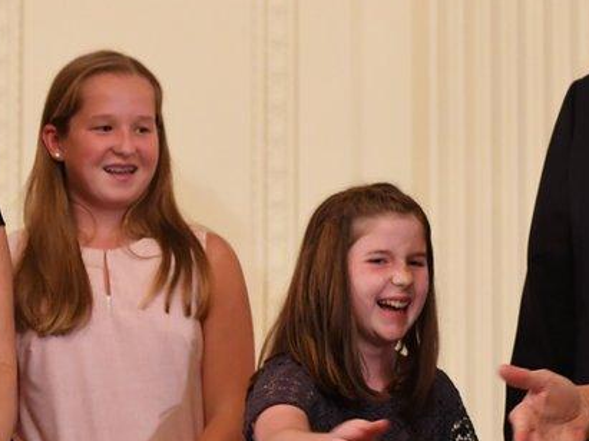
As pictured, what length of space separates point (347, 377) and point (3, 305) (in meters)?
0.65

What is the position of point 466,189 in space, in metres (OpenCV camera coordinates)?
(0.46, -0.08, 4.55)

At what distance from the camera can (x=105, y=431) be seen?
3.18 m

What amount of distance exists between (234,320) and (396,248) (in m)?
0.49

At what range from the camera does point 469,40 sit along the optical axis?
4.61m

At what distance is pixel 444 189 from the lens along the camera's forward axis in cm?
457

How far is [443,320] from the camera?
176 inches

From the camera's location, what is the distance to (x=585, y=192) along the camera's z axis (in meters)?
2.96

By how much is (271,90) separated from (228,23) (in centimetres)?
22

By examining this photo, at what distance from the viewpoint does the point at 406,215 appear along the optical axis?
2976 millimetres

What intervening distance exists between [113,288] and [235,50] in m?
1.54

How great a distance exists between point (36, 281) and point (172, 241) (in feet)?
0.89

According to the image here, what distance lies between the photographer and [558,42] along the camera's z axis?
4.59m

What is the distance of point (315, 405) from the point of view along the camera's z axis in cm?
279

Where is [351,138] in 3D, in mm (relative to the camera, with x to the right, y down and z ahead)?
(156, -224, 4635)

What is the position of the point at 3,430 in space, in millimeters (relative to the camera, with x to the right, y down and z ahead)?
(-497, 360, 2958)

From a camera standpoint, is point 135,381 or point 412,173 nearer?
point 135,381

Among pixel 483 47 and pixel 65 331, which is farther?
pixel 483 47

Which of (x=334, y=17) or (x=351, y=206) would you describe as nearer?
(x=351, y=206)

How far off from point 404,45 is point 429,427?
1964 millimetres

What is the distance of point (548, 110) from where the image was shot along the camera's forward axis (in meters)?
4.57
